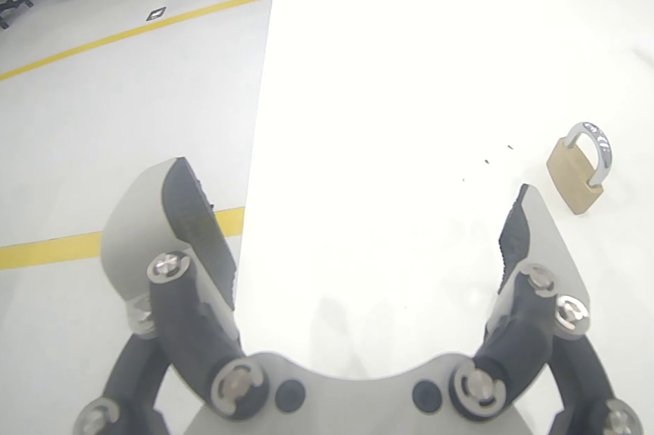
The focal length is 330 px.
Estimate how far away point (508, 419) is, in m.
0.055
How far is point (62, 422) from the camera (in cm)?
89.7
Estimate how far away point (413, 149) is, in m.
0.282
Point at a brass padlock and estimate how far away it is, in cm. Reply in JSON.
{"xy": [576, 175], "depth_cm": 21.3}
